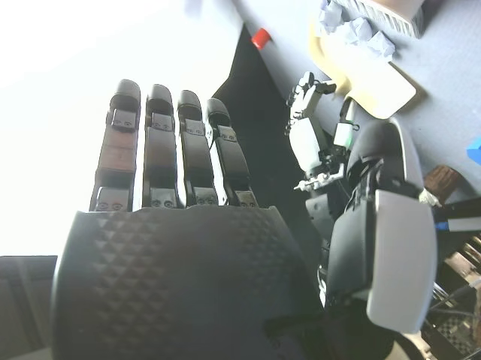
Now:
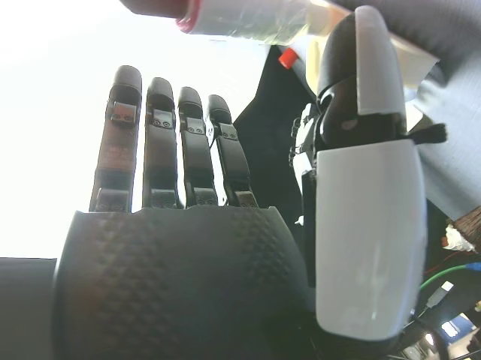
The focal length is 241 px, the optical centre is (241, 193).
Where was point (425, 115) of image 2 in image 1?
[401, 73]
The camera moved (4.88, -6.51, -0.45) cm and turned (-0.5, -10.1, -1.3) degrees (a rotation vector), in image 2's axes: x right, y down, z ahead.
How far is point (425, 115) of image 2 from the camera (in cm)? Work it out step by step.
Match in image 1: (401, 73)
Lens distortion: too large to triangulate
Depth by eye ≈ 25.9 cm
